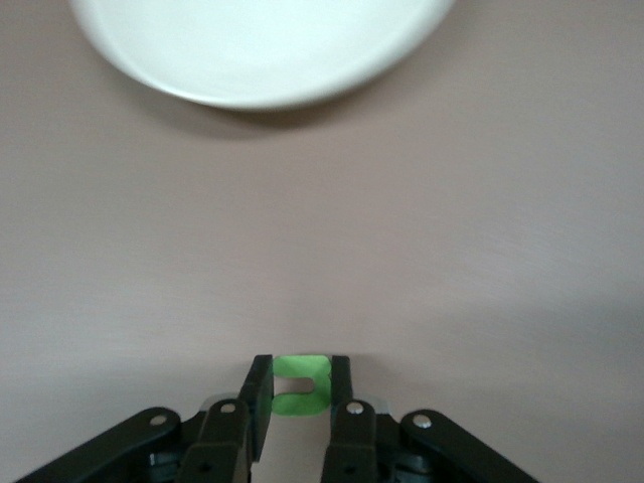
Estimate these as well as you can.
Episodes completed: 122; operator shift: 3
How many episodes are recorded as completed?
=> The record states that 122 episodes have been completed.
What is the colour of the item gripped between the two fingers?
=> The item gripped between the two fingers is bright green.
Calculate the distance from the point at (598, 272) to the green letter at pixel (321, 384). I need it in centimetres. Just the number.
=> 12.8
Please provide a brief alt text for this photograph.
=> A black two-fingered gripper holds a small green curved piece above a pale surface, with part of a white dish visible at the top.
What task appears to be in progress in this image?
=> The gripper appears to be carrying a small green piece, possibly to place it on the nearby white dish.
